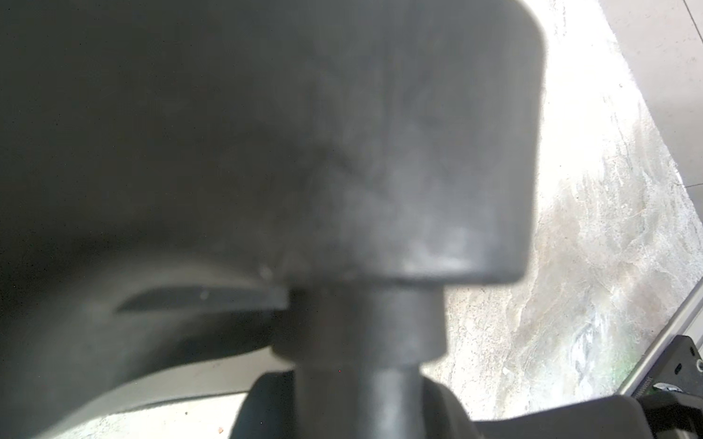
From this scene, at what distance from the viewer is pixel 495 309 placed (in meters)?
0.300

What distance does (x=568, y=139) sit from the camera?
1.213 ft

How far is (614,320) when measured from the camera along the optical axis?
0.360 metres

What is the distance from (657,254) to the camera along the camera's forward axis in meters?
0.406

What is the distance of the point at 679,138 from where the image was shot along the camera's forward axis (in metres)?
0.474

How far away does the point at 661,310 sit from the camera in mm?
396

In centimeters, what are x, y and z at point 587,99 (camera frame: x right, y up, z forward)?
(28.7, 13.6, 39.2)

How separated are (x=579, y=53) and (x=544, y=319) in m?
0.308

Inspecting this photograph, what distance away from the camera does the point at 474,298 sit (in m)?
0.292

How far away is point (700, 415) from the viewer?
109 millimetres

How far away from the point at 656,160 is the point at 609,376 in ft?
0.908

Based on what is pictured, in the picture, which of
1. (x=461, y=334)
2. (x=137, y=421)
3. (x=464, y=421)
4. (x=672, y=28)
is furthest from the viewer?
(x=672, y=28)

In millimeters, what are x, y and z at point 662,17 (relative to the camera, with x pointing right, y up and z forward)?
(413, 251, 431)

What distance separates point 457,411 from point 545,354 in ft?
1.043

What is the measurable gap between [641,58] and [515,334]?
1.423ft

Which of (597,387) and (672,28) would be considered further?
(672,28)

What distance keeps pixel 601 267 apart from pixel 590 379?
0.372 feet

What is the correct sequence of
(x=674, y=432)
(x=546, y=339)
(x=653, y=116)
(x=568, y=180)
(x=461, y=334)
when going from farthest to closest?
(x=653, y=116) → (x=568, y=180) → (x=546, y=339) → (x=461, y=334) → (x=674, y=432)

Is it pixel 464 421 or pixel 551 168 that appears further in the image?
pixel 551 168

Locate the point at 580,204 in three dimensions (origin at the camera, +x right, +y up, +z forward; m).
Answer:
(0.259, 0.016, 0.364)

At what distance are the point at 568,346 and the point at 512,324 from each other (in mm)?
78

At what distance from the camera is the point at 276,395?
2.28 inches

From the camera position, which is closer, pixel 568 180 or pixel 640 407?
pixel 640 407
